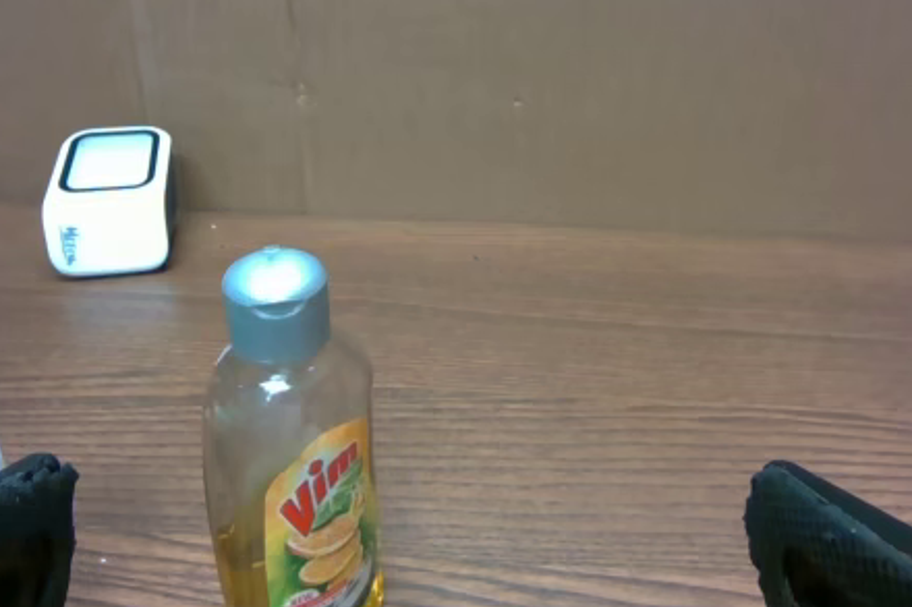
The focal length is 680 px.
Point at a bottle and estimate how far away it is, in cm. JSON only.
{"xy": [289, 456], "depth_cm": 20.6}
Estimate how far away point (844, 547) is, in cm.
7.4
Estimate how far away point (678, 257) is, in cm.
57.0
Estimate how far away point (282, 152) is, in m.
0.626
